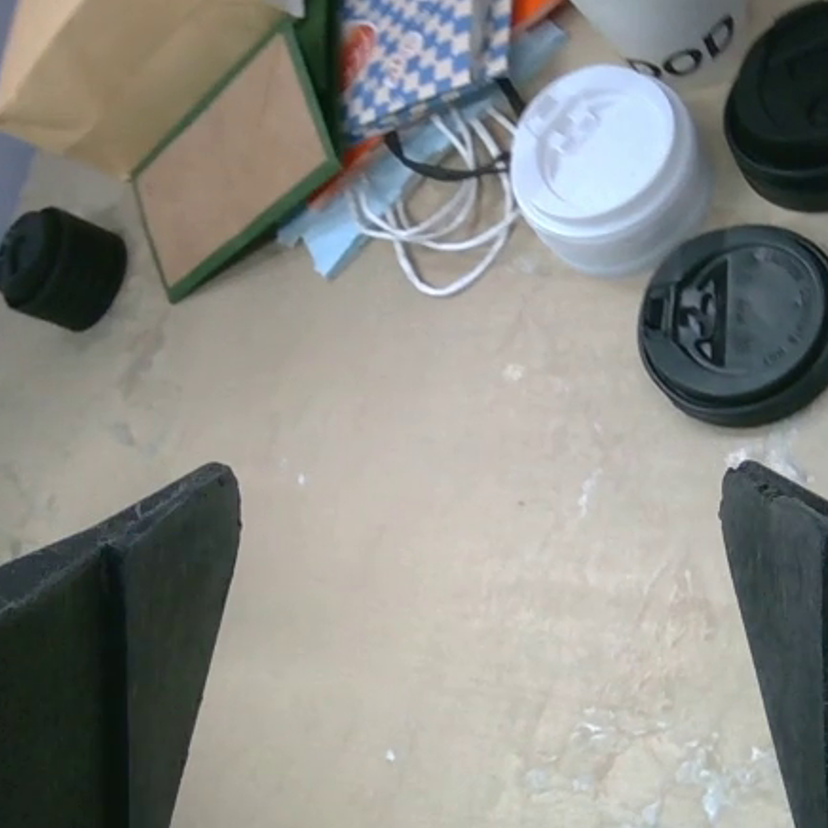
From this photo, how wide is the loose black lid at pixel (745, 323), in m? Leave out the unit. 0.088
Estimate how far from the lens the white lid at pixel (608, 162) is. I need it in m. Leave out the unit. 0.376
From where this photo was taken, how far away is the loose black lid at pixel (745, 323), in m? Leave out the unit. 0.347
How far does the loose black lid at pixel (745, 323) sit from the white lid at pixel (608, 162), in m? Leave out the unit. 0.097
